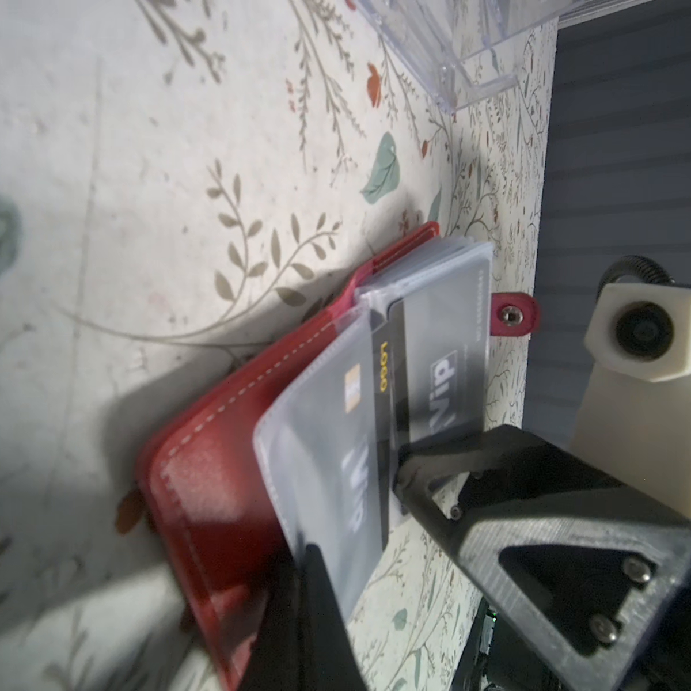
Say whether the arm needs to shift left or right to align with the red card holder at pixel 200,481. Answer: left
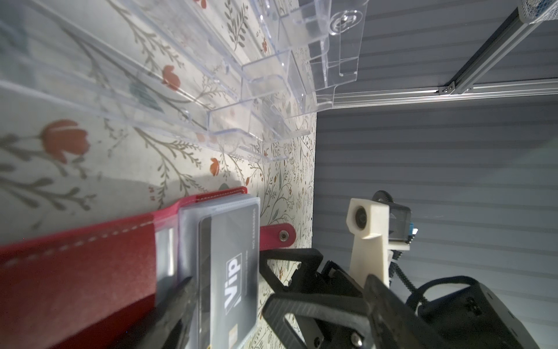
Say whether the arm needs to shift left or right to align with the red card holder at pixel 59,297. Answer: left
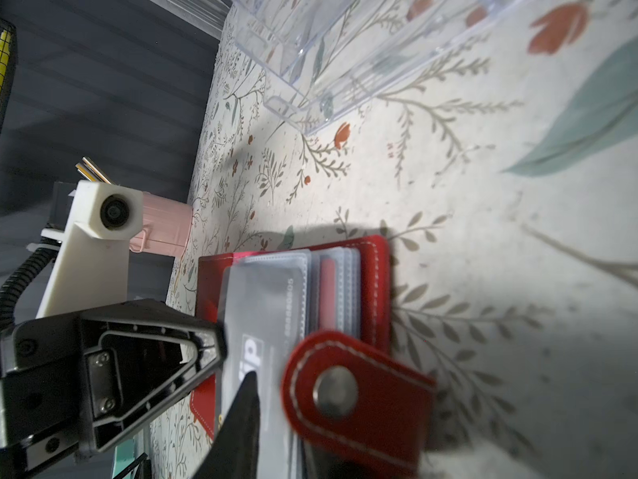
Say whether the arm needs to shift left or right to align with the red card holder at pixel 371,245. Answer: right
